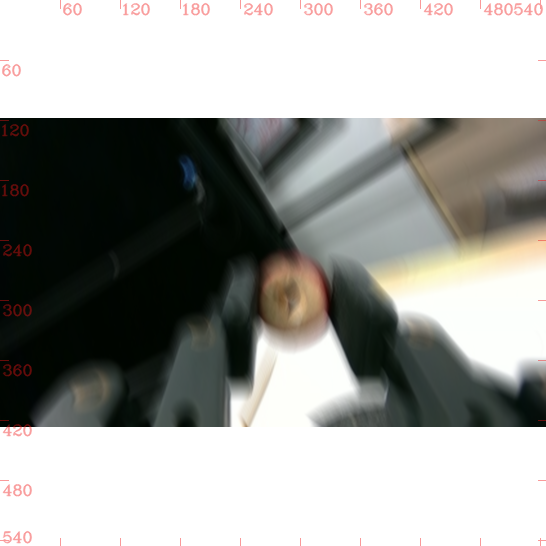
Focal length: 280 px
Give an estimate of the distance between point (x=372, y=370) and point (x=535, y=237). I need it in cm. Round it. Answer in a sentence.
They're about 40 centimeters apart.

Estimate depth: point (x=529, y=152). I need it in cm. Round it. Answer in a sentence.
The camera is 114 centimeters from point (x=529, y=152).

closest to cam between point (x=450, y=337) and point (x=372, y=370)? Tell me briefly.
Should be point (x=372, y=370).

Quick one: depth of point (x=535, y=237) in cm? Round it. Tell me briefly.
34 centimeters.

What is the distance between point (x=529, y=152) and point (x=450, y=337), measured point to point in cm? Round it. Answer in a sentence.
The distance is about 135 centimeters.

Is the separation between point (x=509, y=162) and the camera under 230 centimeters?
yes

